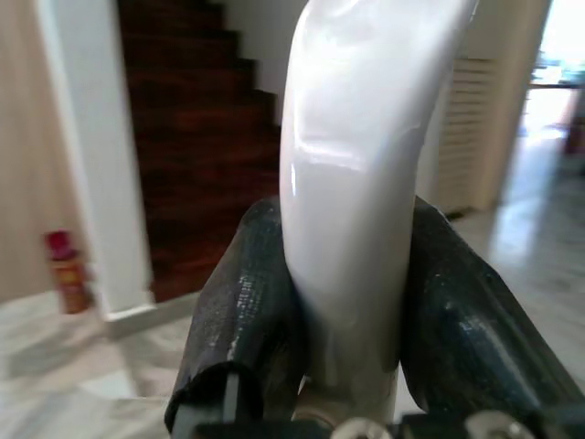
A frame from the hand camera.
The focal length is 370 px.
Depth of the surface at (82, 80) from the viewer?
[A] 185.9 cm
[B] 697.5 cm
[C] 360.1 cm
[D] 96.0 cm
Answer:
[D] 96.0 cm
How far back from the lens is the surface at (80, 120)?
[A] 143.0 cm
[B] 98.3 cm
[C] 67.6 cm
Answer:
[B] 98.3 cm
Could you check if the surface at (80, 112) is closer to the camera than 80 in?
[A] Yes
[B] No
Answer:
[A] Yes
